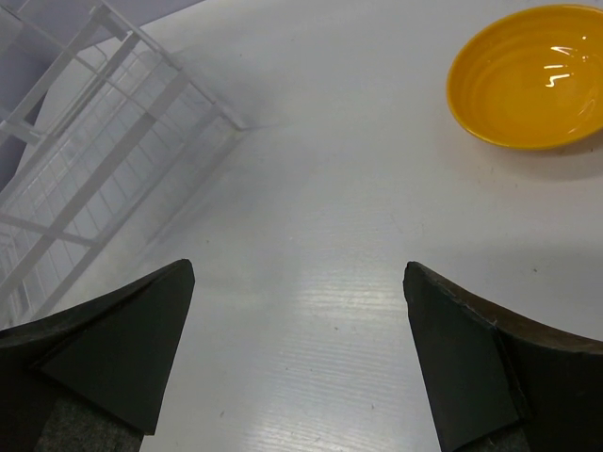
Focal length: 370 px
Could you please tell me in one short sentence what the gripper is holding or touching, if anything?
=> The gripper is not holding anything; its fingers are open and empty.
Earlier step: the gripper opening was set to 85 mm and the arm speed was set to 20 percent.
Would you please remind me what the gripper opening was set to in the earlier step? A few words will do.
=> It was 85 mm.
Find the distance between the spot at pixel [379, 114] and the camera. Answer in inches.
=> Roughly 15.2 inches.
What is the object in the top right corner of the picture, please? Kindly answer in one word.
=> Bowl
distance from camera to the spot at pixel [561, 93] in inches?
=> Roughly 11.6 inches.
Is it the dish rack at [85, 160] or the spot at pixel [84, 404] that's closer to the camera?
=> The spot at pixel [84, 404].
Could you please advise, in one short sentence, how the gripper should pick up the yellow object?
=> Pinch its rim gently with one finger inside and one outside, keeping it level.
